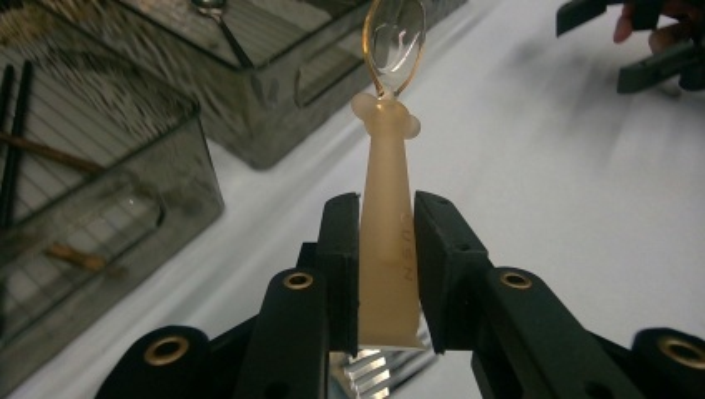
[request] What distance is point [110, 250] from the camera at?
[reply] Approximately 7.4 inches.
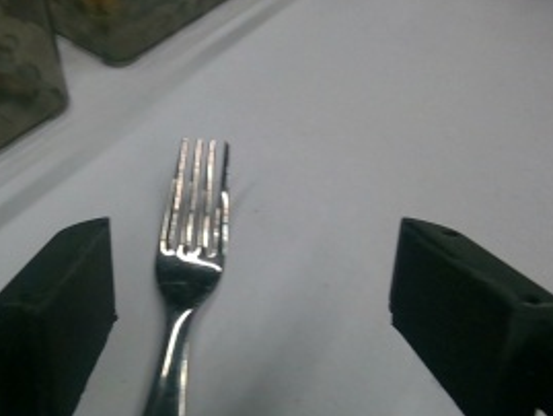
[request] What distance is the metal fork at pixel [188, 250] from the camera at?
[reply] Approximately 6.3 inches.
